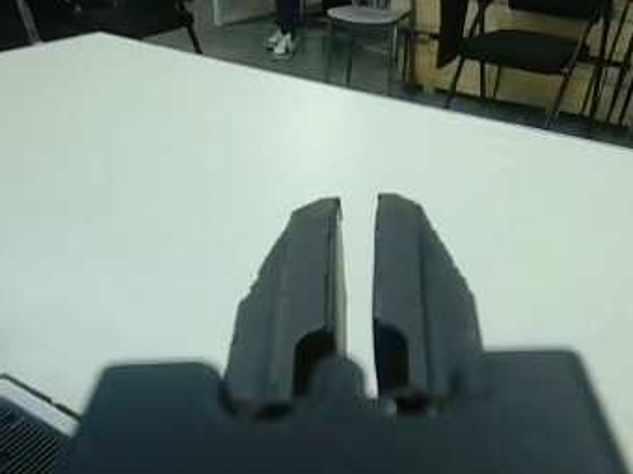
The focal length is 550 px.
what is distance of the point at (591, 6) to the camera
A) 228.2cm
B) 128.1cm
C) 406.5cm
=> A)
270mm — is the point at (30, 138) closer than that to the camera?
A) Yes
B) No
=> B)
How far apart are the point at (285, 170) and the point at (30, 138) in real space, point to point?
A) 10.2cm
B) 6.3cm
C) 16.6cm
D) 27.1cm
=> D)
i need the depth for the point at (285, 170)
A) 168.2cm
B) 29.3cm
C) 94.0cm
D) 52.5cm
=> D)
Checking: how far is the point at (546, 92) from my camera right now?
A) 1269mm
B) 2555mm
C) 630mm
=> B)
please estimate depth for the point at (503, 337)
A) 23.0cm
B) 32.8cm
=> B)
